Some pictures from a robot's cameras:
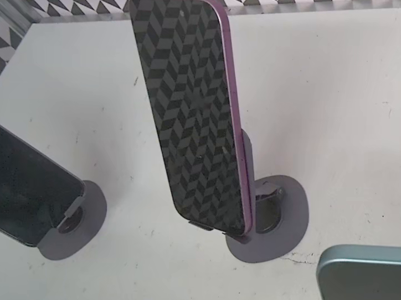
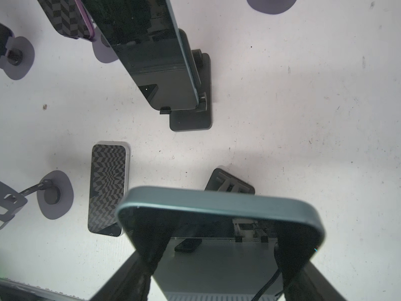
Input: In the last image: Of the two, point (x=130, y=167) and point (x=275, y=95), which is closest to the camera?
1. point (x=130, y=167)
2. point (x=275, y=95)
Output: 2. point (x=275, y=95)
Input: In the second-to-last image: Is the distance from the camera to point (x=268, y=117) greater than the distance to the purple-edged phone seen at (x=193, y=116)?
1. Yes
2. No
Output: 1. Yes
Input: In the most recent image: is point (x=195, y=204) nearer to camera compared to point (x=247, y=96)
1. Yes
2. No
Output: 1. Yes
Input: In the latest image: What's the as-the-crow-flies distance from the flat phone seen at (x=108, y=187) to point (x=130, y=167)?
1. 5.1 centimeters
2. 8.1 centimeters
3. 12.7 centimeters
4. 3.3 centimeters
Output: 1. 5.1 centimeters
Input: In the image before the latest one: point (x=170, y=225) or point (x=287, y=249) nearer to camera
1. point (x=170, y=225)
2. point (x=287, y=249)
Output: 2. point (x=287, y=249)
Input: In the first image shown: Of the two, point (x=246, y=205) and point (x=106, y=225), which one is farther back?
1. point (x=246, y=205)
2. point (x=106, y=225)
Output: 2. point (x=106, y=225)
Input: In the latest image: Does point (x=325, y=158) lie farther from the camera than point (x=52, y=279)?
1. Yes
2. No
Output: 2. No
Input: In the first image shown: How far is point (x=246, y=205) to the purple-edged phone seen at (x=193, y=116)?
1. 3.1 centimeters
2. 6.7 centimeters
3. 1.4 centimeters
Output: 2. 6.7 centimeters
